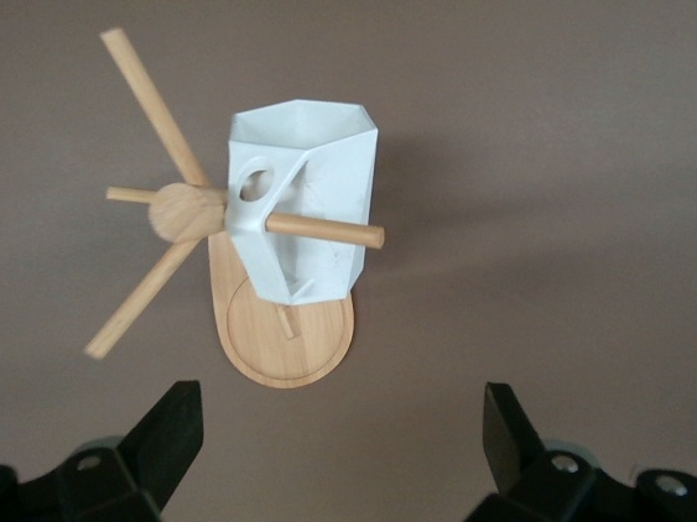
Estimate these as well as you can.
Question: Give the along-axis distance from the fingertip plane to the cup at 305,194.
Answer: 84 millimeters more.

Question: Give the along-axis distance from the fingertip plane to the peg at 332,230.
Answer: 56 millimeters more.

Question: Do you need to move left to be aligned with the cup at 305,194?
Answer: Yes.

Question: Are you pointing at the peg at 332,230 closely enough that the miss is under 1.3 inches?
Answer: No.

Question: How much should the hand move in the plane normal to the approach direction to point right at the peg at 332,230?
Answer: The gripper should go 8 millimeters left and 57 millimeters up.

